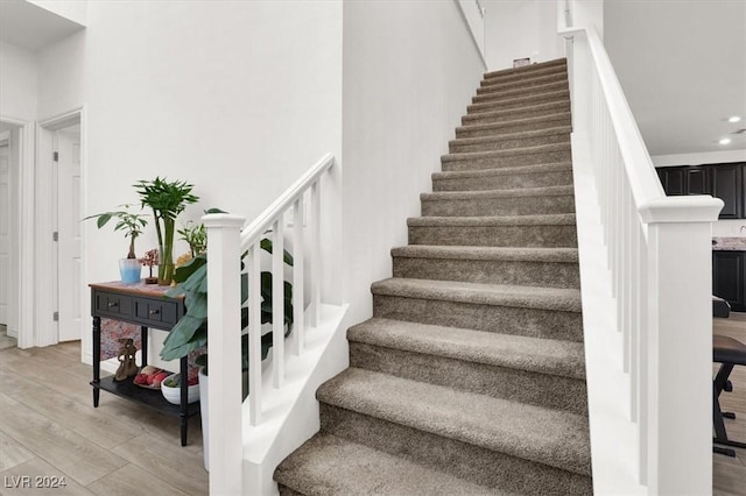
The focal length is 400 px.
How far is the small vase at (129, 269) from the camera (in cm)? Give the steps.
Edges: (130, 258), (130, 284)
Actual size ~ 16.6 cm
Apparent size = 284 - 258 = 26 px
Distance = focal length * actual size / apparent size = 400 * 16.6 / 26 = 255.4 cm
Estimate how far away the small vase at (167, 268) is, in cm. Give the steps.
Edges: (166, 246), (165, 285)
Actual size ~ 23.7 cm
Apparent size = sqrt((166 - 165)**2 + (285 - 246)**2) = 39 px
Distance = focal length * actual size / apparent size = 400 * 23.7 / 39 = 243.1 cm
